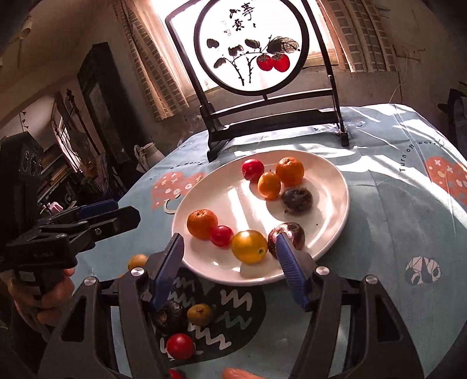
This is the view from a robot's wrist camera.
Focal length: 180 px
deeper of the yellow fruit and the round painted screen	The round painted screen
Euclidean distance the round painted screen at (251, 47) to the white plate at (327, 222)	15 inches
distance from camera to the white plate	8 inches
